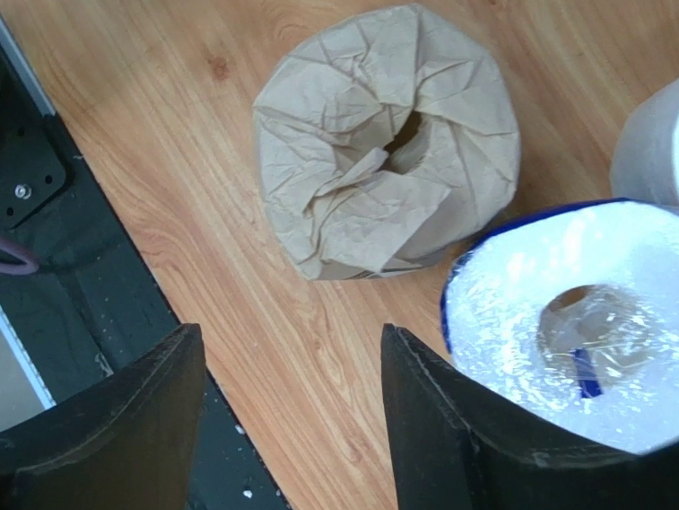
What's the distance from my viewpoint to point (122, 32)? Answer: Approximately 379 millimeters.
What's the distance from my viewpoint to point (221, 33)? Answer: Approximately 366 millimeters.
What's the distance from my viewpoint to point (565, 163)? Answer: Approximately 332 millimeters.
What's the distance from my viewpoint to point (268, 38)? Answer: Approximately 360 millimeters.
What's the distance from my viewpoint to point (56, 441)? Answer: Approximately 69 millimeters.
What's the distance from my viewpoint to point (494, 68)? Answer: Approximately 234 millimeters.
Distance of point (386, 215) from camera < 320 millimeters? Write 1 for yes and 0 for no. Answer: 1
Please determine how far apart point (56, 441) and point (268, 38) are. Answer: Approximately 332 millimeters.
